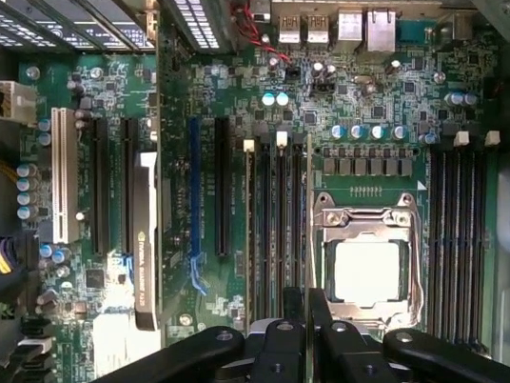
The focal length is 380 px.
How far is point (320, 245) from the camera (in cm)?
25.0
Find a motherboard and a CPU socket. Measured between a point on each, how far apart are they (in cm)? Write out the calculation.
Motherboard: pixel (302, 172), depth ≈ 25.0 cm
CPU socket: pixel (365, 247), depth ≈ 24.8 cm
Offset in the image plane ≈ 6.5 cm
Depth offset = 25.0 - 24.8 = 0.2 cm
Distance = √(offset in the image plane² + depth offset²) = √(6.5² + 0.2²) = 6.5 cm
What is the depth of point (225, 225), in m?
0.25
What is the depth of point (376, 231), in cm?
24.8
